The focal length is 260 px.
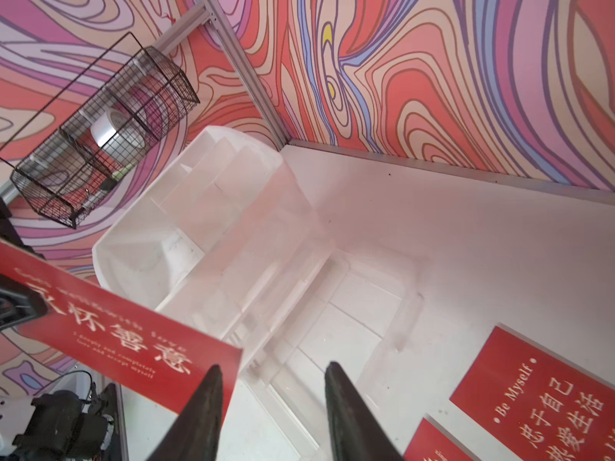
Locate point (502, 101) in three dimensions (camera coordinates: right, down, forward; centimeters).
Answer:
(26.3, -16.5, 38.9)

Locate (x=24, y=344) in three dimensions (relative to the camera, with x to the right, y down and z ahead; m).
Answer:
(-0.705, 0.266, 0.559)

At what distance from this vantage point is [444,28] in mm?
372

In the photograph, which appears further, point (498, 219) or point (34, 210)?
point (34, 210)

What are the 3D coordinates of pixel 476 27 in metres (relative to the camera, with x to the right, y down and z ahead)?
(0.207, -0.235, 0.349)

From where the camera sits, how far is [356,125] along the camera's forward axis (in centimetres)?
61.3

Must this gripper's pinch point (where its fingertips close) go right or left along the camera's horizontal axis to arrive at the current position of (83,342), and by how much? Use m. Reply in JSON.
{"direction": "left", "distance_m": 0.122}

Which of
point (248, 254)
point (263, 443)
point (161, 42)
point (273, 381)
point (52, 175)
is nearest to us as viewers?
point (248, 254)

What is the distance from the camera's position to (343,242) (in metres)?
0.489

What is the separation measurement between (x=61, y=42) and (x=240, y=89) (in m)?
0.397

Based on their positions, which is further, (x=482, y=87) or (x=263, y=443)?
(x=482, y=87)

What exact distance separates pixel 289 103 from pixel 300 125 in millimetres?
66

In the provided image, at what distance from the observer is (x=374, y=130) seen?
586 millimetres

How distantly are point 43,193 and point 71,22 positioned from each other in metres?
0.328

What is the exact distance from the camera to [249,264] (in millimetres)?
300

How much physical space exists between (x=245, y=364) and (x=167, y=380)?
23.0cm

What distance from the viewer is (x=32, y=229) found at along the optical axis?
1.683 feet

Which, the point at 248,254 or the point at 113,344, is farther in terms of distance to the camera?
the point at 248,254

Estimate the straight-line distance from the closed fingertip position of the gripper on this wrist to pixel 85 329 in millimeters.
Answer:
120

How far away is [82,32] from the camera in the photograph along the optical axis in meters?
0.471

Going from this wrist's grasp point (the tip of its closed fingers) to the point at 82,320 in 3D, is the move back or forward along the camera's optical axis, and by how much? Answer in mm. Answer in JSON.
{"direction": "forward", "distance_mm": 35}

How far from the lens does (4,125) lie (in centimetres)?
43.2

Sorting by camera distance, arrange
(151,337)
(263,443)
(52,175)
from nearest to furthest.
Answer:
1. (151,337)
2. (263,443)
3. (52,175)

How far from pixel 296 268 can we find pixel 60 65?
1.999ft

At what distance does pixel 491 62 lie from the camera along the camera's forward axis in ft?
1.200

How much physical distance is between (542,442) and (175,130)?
0.803 m

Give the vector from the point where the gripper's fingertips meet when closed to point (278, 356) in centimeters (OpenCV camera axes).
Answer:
(-3.6, 13.6, 31.4)
